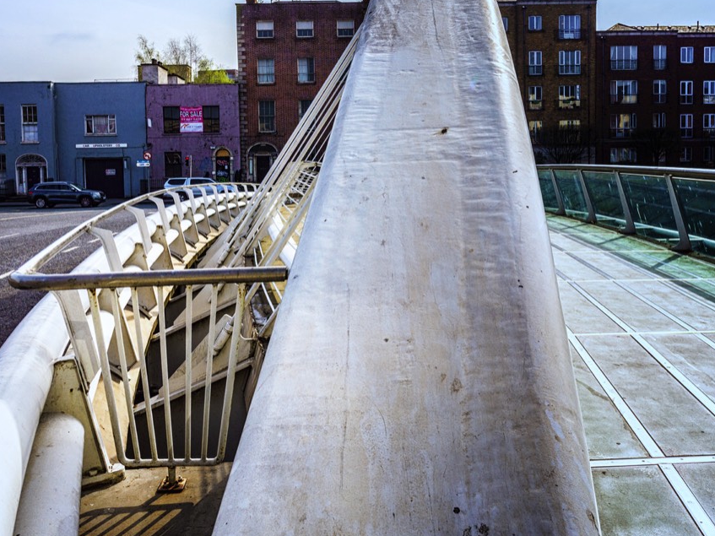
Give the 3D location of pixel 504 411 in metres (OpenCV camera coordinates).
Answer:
(0.33, 0.33, 1.53)

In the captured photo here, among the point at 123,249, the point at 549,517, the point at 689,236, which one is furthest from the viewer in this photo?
the point at 689,236

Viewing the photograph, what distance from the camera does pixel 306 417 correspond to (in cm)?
155

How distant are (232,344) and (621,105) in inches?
2138

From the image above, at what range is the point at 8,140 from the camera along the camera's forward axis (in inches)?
1774

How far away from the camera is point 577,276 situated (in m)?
6.05

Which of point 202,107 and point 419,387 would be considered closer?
point 419,387

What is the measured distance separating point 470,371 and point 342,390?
12.2 inches

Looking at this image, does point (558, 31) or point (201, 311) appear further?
point (558, 31)

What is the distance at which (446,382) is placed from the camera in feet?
5.24

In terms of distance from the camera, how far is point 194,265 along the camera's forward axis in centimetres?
910

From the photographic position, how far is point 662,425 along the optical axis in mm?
2851

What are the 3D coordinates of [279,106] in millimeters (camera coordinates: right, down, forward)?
(-5309, -11045, 45716)

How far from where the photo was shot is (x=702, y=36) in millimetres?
51402

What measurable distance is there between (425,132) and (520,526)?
128 cm

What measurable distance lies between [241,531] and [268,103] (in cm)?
4625

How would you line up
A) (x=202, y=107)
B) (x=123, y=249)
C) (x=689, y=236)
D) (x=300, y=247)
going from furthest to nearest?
(x=202, y=107) → (x=689, y=236) → (x=123, y=249) → (x=300, y=247)

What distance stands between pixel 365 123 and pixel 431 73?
0.36m

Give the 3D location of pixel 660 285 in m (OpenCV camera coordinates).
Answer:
(2.54, 0.15, 5.60)

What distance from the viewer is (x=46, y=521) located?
2.15 metres

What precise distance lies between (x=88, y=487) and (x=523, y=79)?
50767mm

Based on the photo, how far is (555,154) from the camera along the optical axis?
155ft

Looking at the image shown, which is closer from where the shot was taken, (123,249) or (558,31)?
(123,249)
